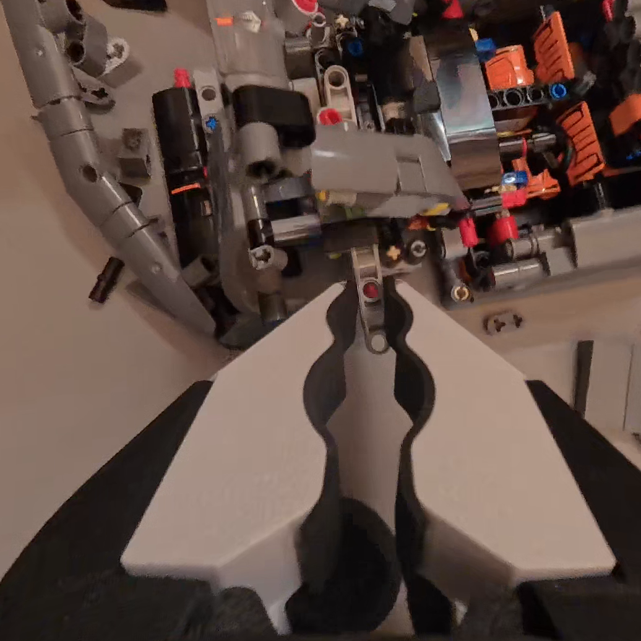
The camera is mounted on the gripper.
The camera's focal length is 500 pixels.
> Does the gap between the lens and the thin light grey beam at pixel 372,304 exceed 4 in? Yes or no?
yes
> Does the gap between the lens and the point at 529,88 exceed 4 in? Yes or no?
yes
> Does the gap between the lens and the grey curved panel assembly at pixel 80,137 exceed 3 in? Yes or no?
yes
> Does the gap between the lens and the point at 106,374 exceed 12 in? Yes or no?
no
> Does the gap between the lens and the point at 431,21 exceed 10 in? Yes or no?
no
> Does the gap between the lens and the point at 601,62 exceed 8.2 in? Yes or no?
no
